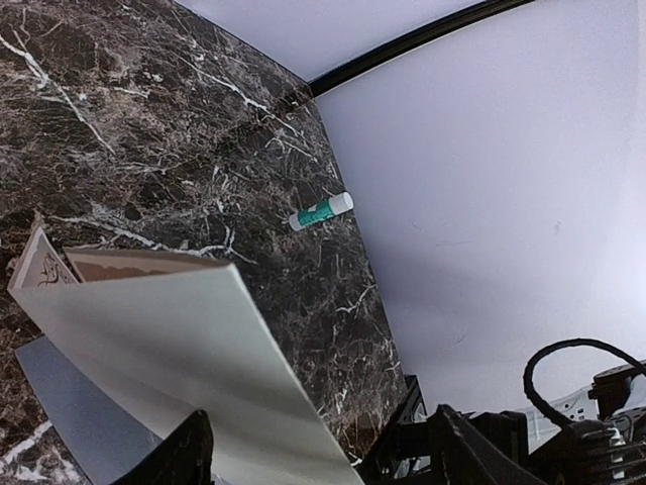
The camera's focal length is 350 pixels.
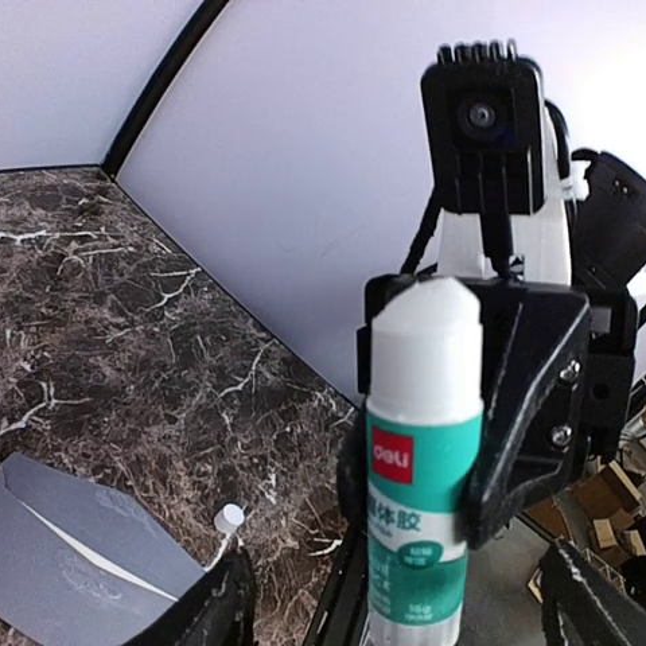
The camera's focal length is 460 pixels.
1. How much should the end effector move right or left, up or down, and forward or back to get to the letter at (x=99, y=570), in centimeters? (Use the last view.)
The displacement from the fingertips to the letter at (x=99, y=570) in the end-effector frame is 23.1 cm left, 20.0 cm down and 11.1 cm forward.
